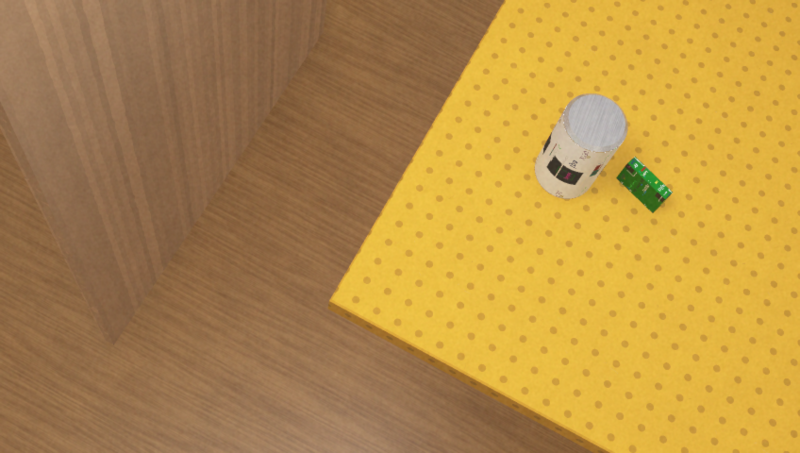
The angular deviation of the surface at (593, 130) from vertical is 90 deg.
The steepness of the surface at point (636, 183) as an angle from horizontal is 90 deg.
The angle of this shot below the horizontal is 66 deg.
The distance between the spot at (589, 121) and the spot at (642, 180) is 4.8 inches.
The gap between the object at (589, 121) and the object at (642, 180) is 1.1 inches.
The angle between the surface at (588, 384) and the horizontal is 0 deg.
